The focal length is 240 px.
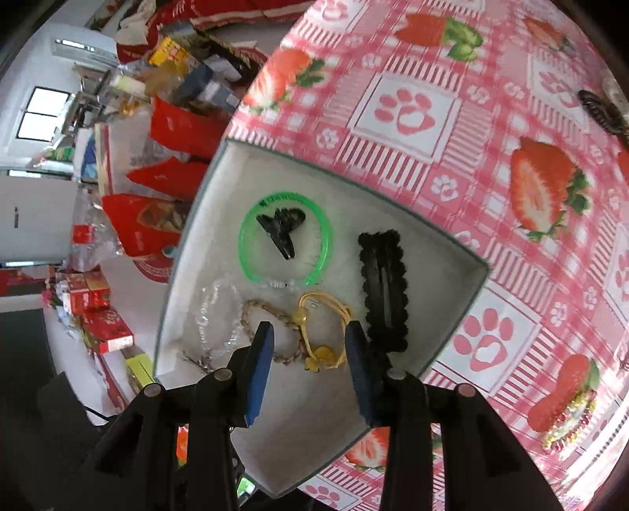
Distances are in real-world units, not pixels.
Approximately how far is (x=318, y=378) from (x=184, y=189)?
367 millimetres

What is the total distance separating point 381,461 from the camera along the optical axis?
0.527 ft

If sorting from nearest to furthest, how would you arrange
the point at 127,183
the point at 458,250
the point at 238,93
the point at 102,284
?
the point at 458,250 < the point at 238,93 < the point at 127,183 < the point at 102,284

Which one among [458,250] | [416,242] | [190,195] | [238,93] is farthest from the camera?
[238,93]

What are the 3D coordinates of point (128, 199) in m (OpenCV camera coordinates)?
(-0.363, -0.139, 0.374)

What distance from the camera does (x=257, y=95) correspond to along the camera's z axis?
0.177 meters

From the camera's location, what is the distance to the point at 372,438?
6.46 inches

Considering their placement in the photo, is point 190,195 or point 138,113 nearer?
point 190,195

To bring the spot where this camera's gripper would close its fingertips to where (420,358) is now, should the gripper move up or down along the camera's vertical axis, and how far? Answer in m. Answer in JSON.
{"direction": "down", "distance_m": 0.023}

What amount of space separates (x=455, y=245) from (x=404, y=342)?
7.0 centimetres

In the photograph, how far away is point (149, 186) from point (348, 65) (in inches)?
15.31

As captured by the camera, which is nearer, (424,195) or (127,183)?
(424,195)

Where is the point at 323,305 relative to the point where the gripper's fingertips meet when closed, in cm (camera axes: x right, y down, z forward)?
(1.0, -1.0, 4.3)

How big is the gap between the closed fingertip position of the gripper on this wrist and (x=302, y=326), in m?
0.044

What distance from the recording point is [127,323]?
1.434 m

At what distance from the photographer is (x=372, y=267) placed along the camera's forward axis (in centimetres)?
15.0

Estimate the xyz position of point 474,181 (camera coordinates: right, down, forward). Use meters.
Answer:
(0.114, -0.059, 0.129)

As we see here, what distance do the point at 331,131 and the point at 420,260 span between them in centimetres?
12.1

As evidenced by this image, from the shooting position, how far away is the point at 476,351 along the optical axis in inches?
5.16

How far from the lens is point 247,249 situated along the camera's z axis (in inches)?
7.50

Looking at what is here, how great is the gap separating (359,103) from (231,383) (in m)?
0.206

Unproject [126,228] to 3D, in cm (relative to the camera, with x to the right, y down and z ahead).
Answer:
(-33.1, -7.3, 34.6)

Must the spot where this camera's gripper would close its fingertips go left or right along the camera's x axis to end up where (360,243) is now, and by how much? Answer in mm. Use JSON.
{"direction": "right", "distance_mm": 33}

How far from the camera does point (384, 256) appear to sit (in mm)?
146

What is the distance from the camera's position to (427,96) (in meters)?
0.136

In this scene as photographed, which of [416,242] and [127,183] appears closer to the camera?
[416,242]

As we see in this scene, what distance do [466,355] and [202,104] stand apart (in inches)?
22.51
